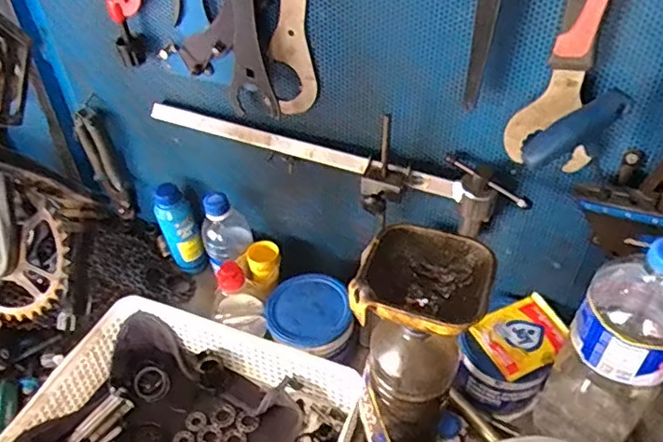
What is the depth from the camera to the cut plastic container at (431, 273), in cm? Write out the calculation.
Edges: (349, 283), (493, 282)
True size across the view: about 11.1 cm
Size in pixels = sqrt((493 - 349)^2 + (283 - 282)^2) = 144 px
Focal length: about 590 px
Depth = focal length * true size / size in pixels = 590 * 11.1 / 144 = 45.5 cm
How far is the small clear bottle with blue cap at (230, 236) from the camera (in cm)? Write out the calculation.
Edges: (205, 194), (216, 270)
True size across the view: about 10.0 cm
Size in pixels = sqrt((216 - 205)^2 + (270 - 194)^2) = 77 px
Depth = focal length * true size / size in pixels = 590 * 10.0 / 77 = 76.6 cm
